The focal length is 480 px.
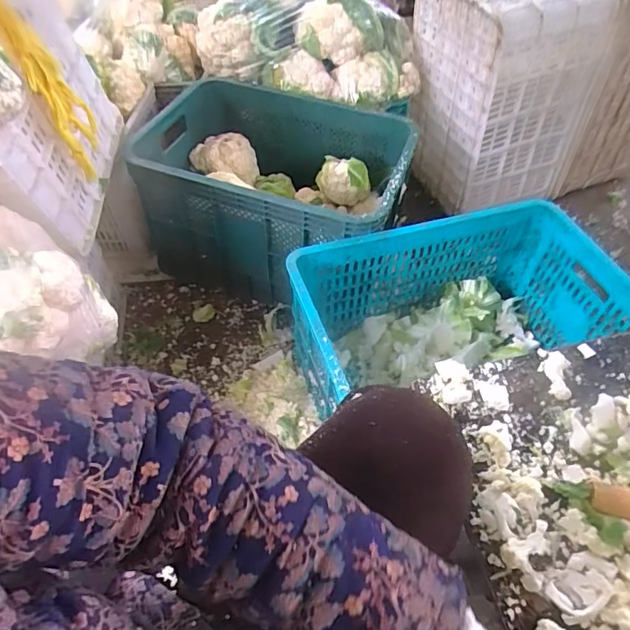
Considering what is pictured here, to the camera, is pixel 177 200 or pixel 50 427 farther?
pixel 177 200

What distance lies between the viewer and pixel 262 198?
827 millimetres

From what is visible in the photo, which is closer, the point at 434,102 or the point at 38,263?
the point at 38,263

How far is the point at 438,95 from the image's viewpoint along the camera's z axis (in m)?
1.16

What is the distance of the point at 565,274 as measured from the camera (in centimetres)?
88.9

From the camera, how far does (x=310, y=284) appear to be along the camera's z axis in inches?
33.99

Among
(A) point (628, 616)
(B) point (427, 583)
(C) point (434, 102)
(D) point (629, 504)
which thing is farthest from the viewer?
(C) point (434, 102)

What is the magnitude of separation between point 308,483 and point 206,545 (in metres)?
0.07

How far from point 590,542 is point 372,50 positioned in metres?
1.00

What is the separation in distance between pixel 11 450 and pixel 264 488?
0.417ft

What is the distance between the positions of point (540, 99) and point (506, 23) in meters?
0.23

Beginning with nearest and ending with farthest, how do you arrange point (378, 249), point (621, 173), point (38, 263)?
point (38, 263)
point (378, 249)
point (621, 173)

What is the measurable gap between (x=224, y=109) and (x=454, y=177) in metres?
0.57

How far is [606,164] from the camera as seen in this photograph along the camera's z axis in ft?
4.08

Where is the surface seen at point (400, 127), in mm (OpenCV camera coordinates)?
(186, -406, 1037)

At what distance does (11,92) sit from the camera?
0.55 meters

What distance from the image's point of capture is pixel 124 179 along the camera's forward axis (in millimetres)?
1004

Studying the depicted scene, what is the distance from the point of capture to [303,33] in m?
1.02

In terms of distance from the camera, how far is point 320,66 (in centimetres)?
106.2

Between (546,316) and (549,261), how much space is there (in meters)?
0.12

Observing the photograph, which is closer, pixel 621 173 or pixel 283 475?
pixel 283 475

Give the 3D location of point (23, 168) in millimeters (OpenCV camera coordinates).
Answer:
(-389, -195, 637)

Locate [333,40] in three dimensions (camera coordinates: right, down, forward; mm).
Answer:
(41, -596, 1040)
